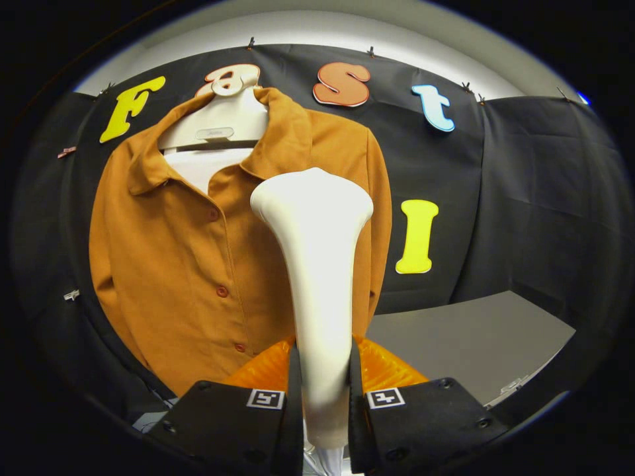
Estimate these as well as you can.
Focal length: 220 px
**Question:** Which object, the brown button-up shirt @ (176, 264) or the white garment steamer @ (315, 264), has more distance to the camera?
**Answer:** brown button-up shirt

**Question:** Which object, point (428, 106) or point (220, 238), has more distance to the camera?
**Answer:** point (428, 106)

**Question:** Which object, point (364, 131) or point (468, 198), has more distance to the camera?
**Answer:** point (468, 198)

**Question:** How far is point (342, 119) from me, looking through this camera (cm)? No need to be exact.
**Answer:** 24

